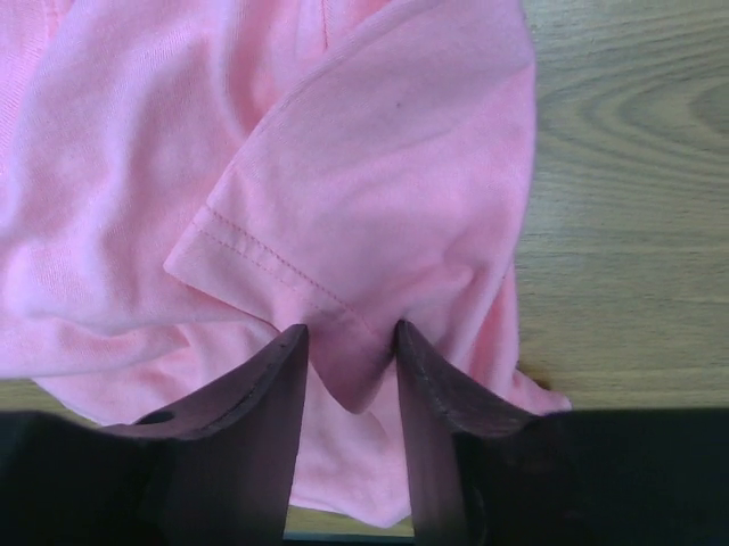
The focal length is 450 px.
Q: Point to the t-shirt.
A: (342,171)
